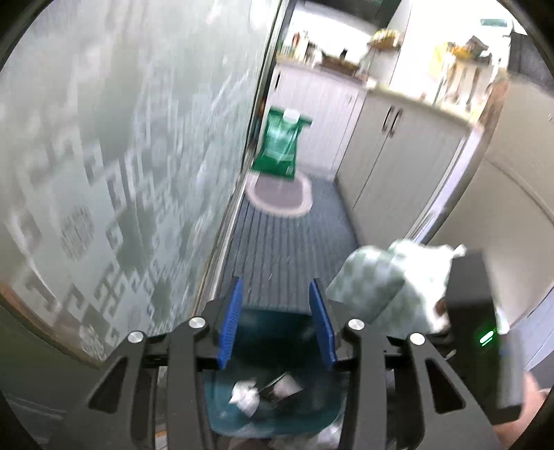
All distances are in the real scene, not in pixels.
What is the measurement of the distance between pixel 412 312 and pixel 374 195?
786 mm

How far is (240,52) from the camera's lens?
0.990 feet

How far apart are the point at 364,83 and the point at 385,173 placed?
0.67 meters

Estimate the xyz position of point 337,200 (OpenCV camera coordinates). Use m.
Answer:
(0.381, -0.182, 1.269)

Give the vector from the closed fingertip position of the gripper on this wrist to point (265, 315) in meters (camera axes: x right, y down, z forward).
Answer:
(-0.017, 0.120, 0.229)

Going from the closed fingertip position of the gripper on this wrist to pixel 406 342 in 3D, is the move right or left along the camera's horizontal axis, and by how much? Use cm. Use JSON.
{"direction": "right", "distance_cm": 5.1}

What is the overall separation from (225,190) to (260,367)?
522mm

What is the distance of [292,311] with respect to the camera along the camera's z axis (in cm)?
35.6

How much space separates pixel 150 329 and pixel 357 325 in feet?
0.76

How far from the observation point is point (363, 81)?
981mm

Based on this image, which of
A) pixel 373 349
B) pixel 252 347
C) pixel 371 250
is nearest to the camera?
pixel 373 349

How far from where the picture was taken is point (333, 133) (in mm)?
1234

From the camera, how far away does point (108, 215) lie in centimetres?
10.9

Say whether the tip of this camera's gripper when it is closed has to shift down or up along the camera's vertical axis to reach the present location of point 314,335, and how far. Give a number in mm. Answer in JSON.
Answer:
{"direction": "down", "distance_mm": 166}

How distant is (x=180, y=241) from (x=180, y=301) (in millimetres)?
119

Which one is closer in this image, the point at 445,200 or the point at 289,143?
the point at 445,200

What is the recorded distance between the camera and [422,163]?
0.58 m

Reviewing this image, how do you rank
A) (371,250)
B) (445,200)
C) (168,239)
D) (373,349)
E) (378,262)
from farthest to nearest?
1. (445,200)
2. (371,250)
3. (378,262)
4. (168,239)
5. (373,349)

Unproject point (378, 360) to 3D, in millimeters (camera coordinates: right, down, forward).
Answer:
(34, 43, 54)

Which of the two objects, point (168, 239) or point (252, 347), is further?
point (252, 347)

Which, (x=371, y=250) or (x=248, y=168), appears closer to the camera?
(x=371, y=250)

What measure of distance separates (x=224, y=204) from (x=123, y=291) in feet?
1.80

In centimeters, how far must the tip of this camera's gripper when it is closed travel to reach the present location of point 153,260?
14.6

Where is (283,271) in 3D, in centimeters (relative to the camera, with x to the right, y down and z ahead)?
(3.0, 15.6, 77.8)

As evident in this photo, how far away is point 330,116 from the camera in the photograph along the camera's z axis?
1162 mm

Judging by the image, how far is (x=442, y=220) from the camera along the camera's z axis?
1.762ft

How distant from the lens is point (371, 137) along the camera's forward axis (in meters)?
0.98
